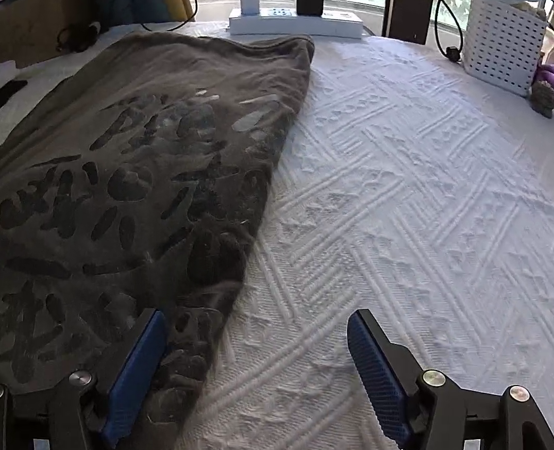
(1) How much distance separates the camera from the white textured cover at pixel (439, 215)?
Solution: 167 mm.
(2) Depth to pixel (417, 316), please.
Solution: 129 mm.
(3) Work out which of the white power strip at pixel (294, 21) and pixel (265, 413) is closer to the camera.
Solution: Pixel (265, 413).
